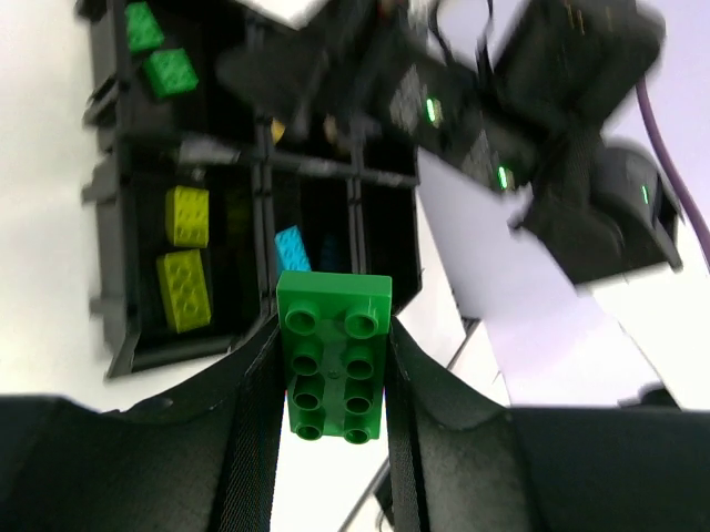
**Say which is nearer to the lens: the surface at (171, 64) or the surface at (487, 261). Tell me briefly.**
The surface at (171, 64), it seems.

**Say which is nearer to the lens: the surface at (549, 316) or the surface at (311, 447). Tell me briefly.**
The surface at (311, 447), it seems.

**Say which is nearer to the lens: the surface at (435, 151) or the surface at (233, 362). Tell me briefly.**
The surface at (233, 362), it seems.

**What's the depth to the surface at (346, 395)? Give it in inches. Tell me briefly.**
Roughly 5.2 inches from the viewpoint.

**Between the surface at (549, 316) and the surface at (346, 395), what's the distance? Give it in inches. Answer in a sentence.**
They're about 26.8 inches apart.

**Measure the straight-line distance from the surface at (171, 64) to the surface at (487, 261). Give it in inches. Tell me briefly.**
Straight line: 21.5 inches.

